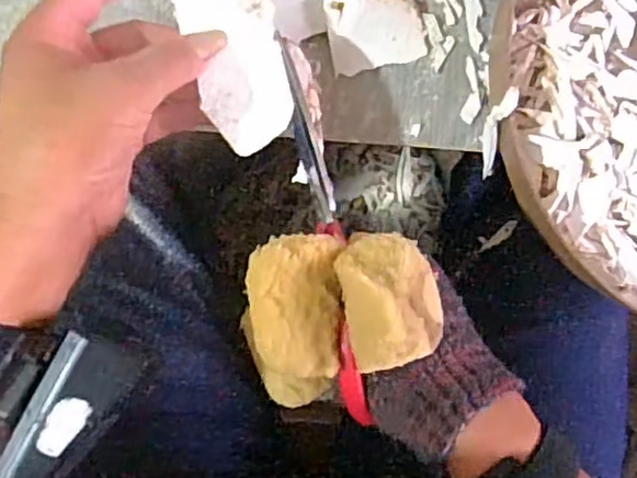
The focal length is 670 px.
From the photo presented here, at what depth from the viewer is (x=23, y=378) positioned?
282 mm

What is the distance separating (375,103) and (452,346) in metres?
0.145

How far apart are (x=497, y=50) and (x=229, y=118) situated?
151 millimetres

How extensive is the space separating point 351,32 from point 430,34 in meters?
0.045

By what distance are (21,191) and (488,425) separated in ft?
0.681

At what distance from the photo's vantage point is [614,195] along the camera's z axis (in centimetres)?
35.8

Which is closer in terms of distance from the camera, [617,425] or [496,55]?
[496,55]

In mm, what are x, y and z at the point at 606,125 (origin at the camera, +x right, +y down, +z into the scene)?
(163, -65, 353)

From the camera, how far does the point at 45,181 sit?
277 millimetres

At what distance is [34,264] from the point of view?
284 millimetres

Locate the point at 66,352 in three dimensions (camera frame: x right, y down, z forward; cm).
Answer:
(-9.2, 4.2, 28.2)

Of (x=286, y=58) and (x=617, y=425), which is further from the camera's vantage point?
(x=617, y=425)

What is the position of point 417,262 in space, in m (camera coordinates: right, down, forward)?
(0.044, 0.010, 0.287)

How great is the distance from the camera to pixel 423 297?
0.280 m

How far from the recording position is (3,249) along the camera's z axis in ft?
0.900

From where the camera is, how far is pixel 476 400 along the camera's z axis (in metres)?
0.289

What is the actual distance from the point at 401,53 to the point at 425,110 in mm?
34

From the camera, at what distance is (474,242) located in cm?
45.4

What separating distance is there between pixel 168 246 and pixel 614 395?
31.2cm

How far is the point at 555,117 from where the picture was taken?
345 mm
